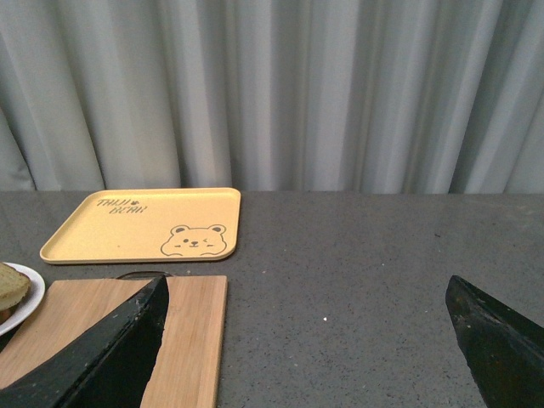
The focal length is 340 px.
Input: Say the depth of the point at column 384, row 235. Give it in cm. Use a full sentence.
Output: Relative to the camera, the point at column 384, row 235 sits at a depth of 58.2 centimetres.
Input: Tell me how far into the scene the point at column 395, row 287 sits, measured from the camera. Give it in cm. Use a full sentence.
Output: The camera sees the point at column 395, row 287 at a depth of 47.1 centimetres.
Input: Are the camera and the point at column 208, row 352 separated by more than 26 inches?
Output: No.
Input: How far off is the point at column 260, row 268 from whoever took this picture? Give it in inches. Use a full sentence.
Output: From the lens, the point at column 260, row 268 is about 20.0 inches away.
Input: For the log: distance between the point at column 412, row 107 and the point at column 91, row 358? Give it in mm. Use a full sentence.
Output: The segment joining the point at column 412, row 107 and the point at column 91, row 358 has a length of 689 millimetres.
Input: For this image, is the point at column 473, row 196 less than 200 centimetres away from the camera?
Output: Yes.
